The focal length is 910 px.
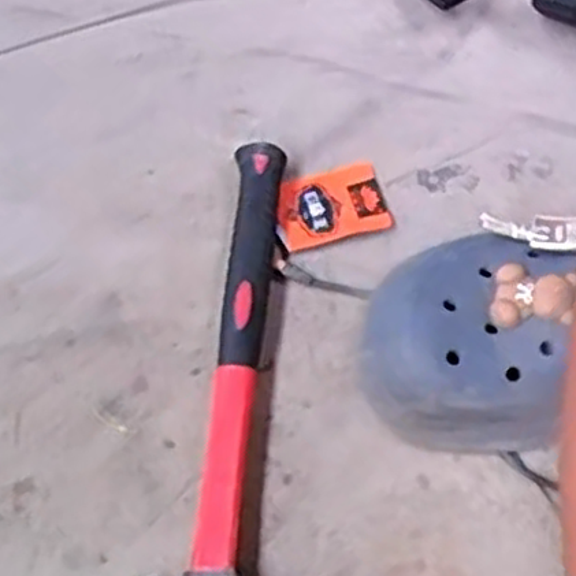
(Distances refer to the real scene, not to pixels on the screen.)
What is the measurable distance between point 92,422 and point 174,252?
10.5 centimetres

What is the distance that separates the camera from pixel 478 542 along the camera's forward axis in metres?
0.452

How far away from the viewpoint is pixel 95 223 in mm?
531

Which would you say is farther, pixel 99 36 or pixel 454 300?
pixel 99 36

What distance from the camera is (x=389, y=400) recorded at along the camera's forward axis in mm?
453

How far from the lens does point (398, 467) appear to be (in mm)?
469

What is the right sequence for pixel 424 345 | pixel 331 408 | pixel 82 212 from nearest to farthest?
pixel 424 345
pixel 331 408
pixel 82 212

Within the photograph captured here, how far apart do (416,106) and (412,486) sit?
0.238m

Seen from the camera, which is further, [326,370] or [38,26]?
[38,26]

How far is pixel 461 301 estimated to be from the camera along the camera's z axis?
1.477 feet

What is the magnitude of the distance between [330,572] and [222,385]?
10.4cm

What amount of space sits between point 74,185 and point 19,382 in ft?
0.399

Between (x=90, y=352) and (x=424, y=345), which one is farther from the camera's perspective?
(x=90, y=352)

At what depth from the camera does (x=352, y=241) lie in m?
0.520

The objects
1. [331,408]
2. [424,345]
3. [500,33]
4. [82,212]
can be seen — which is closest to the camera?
[424,345]

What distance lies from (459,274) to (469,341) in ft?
0.124

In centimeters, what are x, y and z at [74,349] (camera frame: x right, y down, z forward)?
(-11.4, 3.2, 49.7)

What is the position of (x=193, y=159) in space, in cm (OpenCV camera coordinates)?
(-5.7, -7.8, 54.8)

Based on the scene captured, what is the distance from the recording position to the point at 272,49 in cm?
58.9

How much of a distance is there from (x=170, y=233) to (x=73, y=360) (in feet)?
0.295

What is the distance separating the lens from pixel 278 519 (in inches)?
18.09

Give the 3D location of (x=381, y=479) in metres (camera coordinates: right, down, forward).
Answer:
(0.047, 0.096, 0.466)

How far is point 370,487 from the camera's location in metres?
0.465
